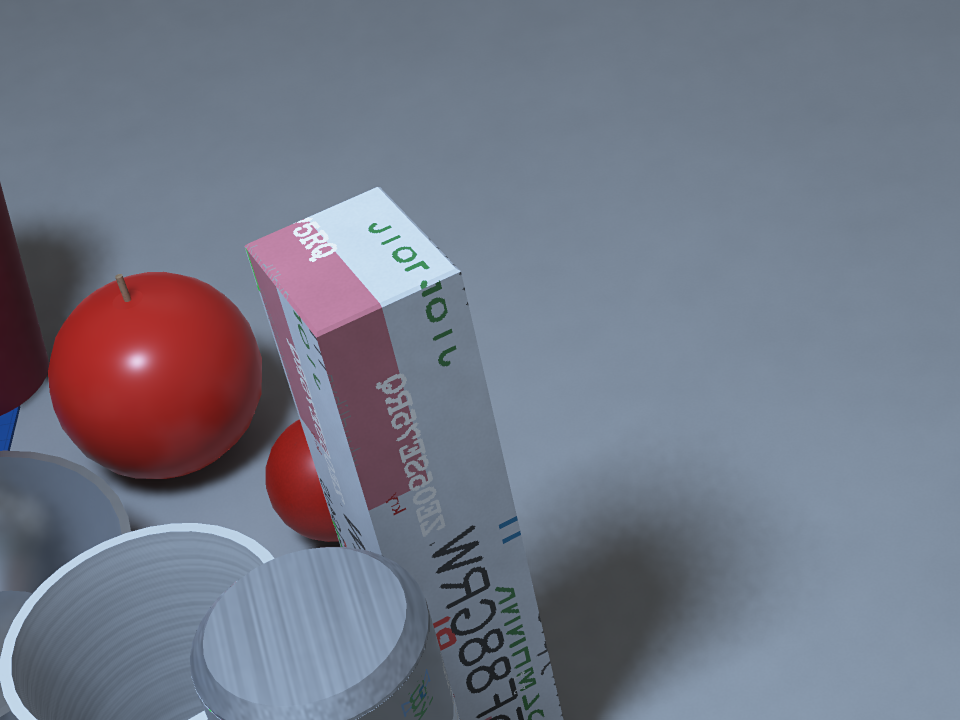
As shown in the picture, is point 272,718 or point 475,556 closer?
point 272,718

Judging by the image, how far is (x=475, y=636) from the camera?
471 millimetres

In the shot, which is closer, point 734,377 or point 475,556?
point 475,556

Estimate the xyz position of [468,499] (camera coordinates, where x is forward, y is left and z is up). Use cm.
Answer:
(44.4, 0.3, -3.4)

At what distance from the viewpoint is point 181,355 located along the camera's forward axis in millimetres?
598

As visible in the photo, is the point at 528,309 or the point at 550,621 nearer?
the point at 550,621

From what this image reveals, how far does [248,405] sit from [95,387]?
0.175ft

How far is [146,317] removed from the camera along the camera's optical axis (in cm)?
60.3

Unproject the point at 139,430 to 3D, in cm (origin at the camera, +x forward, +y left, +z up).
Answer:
(59.9, 11.3, -2.3)

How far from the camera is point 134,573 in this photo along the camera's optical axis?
18.85 inches

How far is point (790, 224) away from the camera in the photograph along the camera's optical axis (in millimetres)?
690

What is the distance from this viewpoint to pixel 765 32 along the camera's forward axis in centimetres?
80.1

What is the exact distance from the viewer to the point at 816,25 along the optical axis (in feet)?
2.62

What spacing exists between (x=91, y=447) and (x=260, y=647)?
24.2 cm

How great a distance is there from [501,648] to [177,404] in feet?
0.56

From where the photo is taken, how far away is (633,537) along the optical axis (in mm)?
578

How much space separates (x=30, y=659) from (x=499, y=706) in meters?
0.12

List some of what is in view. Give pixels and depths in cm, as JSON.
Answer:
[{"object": "box", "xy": [409, 436], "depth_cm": 42.4}]
